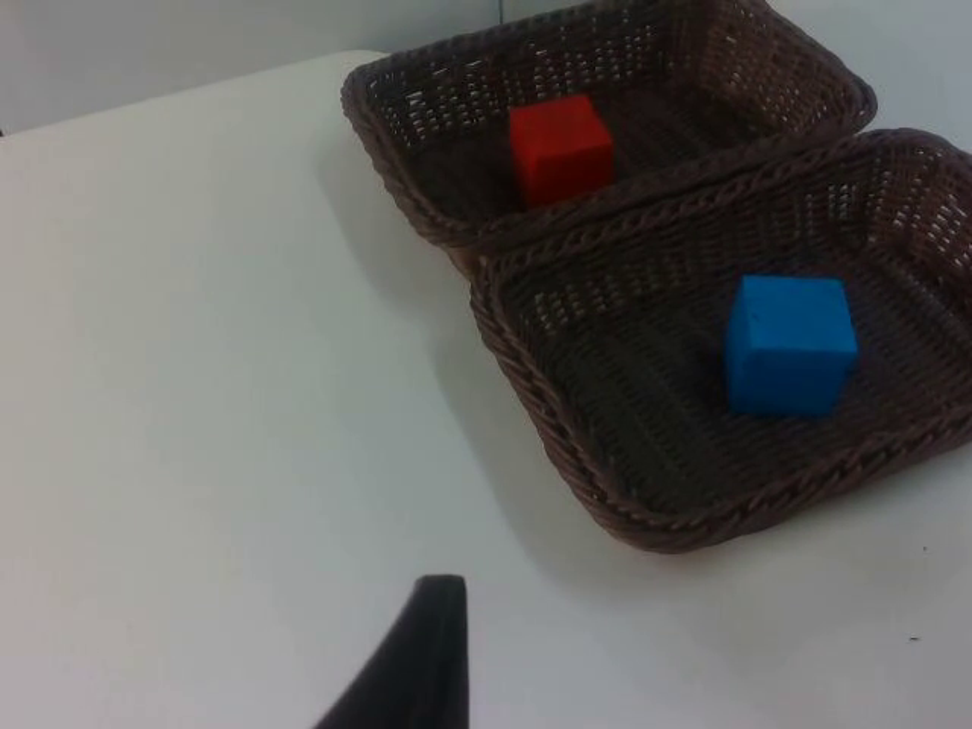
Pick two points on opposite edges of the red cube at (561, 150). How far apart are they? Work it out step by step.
Physical size ≈ 6.0 cm
Endpoints: (512, 161), (611, 139)
Apparent size = √((611 - 512)² + (161 - 139)²) = 101 px
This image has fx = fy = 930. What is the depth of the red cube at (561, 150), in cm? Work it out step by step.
Distance from the camera = focal length × physical size / apparent size = 930 × 6.0 / 101 = 55.2 cm
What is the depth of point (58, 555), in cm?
45.8
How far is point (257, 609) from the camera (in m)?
0.435
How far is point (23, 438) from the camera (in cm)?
50.5
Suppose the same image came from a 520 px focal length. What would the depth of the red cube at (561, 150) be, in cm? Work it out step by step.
Distance from the camera = focal length × physical size / apparent size = 520 × 6.0 / 101 = 30.9 cm
